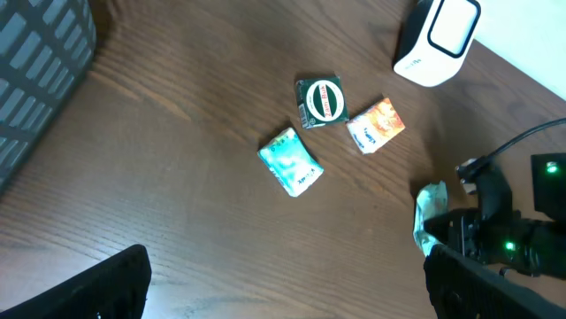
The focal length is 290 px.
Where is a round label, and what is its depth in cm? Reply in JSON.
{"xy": [325, 97], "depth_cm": 39.2}
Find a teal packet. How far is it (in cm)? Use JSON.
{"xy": [287, 159], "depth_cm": 36.0}
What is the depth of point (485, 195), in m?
0.350
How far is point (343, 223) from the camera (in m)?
0.414
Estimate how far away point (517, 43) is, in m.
0.526
